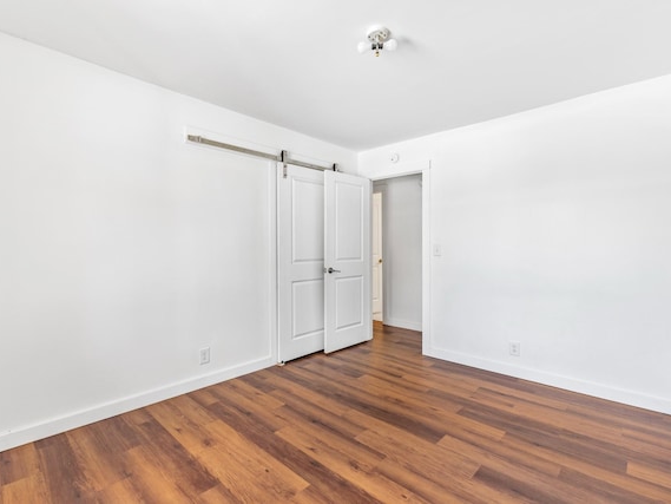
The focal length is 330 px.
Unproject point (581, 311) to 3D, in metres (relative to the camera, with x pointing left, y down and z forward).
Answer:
(-2.00, 0.48, 2.72)

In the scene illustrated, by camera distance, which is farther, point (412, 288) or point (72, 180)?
point (412, 288)

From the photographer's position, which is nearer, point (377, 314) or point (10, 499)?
point (10, 499)

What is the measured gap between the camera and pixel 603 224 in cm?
263

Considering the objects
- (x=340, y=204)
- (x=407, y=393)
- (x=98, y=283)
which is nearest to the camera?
(x=98, y=283)

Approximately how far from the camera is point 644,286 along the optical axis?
2.47 meters

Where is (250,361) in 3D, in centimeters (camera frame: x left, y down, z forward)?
(81, 104, 313)

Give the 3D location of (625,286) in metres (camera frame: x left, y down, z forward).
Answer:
(-2.20, 0.26, 2.54)

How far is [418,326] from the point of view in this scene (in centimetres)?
484

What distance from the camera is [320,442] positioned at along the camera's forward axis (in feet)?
6.62

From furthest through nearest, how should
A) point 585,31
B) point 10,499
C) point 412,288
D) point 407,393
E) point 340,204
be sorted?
point 412,288 → point 340,204 → point 407,393 → point 585,31 → point 10,499

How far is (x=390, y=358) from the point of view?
11.7 feet

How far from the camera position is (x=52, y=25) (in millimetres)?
1842

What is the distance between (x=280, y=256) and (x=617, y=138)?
117 inches

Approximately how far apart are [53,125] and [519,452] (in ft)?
11.4

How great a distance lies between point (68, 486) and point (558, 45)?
3.63 m

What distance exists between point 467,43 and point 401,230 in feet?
10.6

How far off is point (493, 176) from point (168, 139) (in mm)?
2895

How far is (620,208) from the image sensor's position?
2.56 meters

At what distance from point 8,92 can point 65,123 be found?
0.28m

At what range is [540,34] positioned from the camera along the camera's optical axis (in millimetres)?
1921

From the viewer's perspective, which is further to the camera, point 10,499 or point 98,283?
point 98,283

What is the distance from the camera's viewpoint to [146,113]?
248cm
